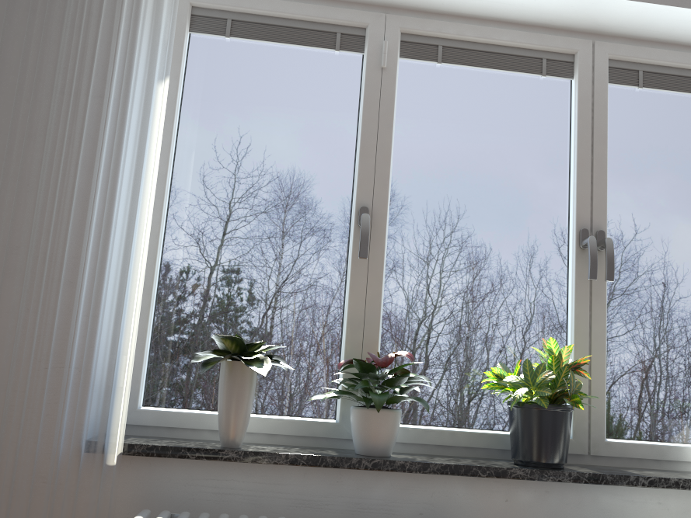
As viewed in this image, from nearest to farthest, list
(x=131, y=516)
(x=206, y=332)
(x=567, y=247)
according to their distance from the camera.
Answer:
(x=131, y=516) → (x=206, y=332) → (x=567, y=247)

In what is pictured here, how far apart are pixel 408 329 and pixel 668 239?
98cm

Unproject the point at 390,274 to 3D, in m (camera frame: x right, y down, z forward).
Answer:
(0.15, 0.05, 2.28)

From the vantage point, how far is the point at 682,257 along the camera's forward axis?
2395 millimetres

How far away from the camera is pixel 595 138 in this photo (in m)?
2.40

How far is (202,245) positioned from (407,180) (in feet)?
2.36

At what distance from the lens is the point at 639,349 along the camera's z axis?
2.32 m

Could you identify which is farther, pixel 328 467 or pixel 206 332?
pixel 206 332

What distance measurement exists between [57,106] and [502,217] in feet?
4.70

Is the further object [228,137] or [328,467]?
[228,137]

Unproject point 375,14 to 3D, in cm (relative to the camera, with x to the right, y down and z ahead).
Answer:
(11, -85, 240)

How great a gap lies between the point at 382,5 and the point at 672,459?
1.81 meters

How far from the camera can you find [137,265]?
6.14 ft

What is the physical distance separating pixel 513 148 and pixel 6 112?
1600 millimetres

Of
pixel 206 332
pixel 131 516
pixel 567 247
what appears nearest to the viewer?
pixel 131 516

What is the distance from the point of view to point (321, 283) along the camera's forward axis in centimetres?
226

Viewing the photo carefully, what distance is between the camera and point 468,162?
238 cm

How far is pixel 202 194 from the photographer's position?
7.45ft

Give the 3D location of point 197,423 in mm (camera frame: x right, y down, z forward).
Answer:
(-449, 501, 2102)

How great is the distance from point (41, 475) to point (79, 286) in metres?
0.49

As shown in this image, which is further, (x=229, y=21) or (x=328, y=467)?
(x=229, y=21)

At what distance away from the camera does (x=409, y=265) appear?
2295mm

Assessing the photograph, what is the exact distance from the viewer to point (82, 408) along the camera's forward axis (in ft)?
5.96
